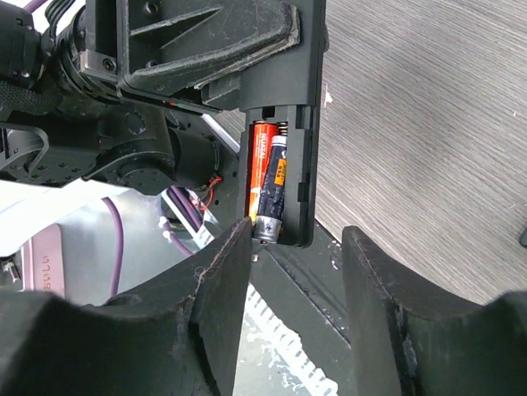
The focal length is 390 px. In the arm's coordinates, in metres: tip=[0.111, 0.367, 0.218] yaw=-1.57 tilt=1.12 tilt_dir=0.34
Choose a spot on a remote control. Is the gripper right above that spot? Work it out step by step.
Remote control: at (302, 89)
Spot straight below the gripper: (298, 232)
Offset right in the image ≈ 0.007 m
Offset up in the image ≈ 0.055 m
Image right, in the arm's axes = (cos(yaw), sin(yaw)) = (cos(-1.57), sin(-1.57)) = (0.001, -1.000)
Image up, in the arm's axes = (-sin(yaw), cos(yaw)) = (1.000, 0.001)
Move = offset right · image right + offset up · image up = 0.007 · (0.001, -1.000) + 0.055 · (1.000, 0.001) = (0.055, -0.007) m
Target = tip + move = (0.111, 0.367) + (0.055, -0.007) = (0.166, 0.360) m
Length of the move = √(0.055² + (-0.007)²) = 0.055 m
Lined up (within 0.02 m)? 0.055 ≥ 0.02, so no
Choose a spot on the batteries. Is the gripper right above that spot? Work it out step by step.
Batteries: at (267, 183)
Spot straight below the gripper: (298, 232)
Offset right in the image ≈ -0.010 m
Offset up in the image ≈ 0.020 m
Image right, in the arm's axes = (cos(yaw), sin(yaw)) = (cos(-1.57), sin(-1.57)) = (0.001, -1.000)
Image up, in the arm's axes = (-sin(yaw), cos(yaw)) = (1.000, 0.001)
Move = offset right · image right + offset up · image up = -0.010 · (0.001, -1.000) + 0.020 · (1.000, 0.001) = (0.020, 0.010) m
Target = tip + move = (0.111, 0.367) + (0.020, 0.010) = (0.131, 0.377) m
Length of the move = √(0.020² + 0.010²) = 0.022 m
Lined up (within 0.02 m)? 0.022 ≥ 0.02, so no
